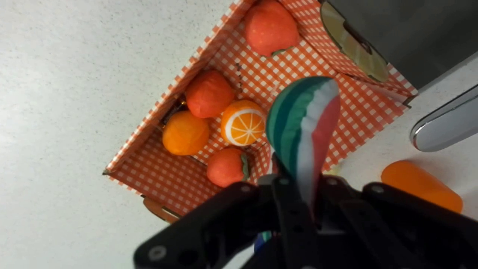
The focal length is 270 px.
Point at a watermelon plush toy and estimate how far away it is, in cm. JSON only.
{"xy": [304, 123], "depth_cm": 13.4}
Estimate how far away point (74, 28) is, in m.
0.311
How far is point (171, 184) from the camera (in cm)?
33.7
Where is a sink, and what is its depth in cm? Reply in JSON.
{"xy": [418, 33], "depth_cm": 31.9}
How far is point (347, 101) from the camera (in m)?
0.302
